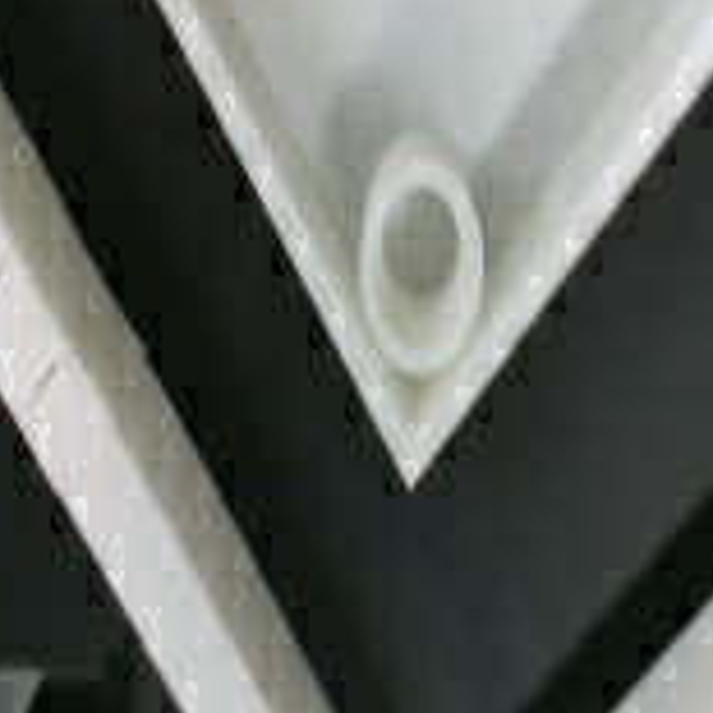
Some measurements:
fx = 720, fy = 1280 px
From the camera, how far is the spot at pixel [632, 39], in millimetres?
Measured from the camera, the spot at pixel [632, 39] is 205 millimetres away.
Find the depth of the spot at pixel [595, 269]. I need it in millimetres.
From where the picture was taken, the spot at pixel [595, 269] is about 218 millimetres away.
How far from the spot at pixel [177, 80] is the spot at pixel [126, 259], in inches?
The actual distance between the spot at pixel [126, 259] and the spot at pixel [177, 80] is close to 1.4 inches.
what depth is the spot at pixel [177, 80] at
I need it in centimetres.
The spot at pixel [177, 80] lies at roughly 21.5 centimetres from the camera.
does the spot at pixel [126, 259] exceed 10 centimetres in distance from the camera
yes
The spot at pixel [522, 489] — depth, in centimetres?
The distance from the camera to the spot at pixel [522, 489] is 23.3 centimetres.
